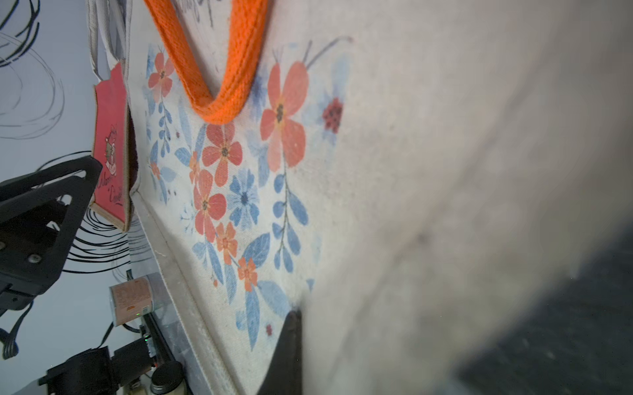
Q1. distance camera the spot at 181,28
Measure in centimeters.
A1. I'd say 14.0 centimeters.

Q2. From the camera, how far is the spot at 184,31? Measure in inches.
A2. 5.5 inches, roughly.

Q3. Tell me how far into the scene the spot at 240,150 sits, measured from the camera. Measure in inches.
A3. The spot at 240,150 sits about 4.7 inches away.

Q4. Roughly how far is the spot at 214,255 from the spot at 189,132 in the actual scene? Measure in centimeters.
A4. Roughly 8.2 centimeters in a straight line.

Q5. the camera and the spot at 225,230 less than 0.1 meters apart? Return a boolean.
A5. False

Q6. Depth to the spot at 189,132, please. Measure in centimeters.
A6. Close to 15.5 centimeters.

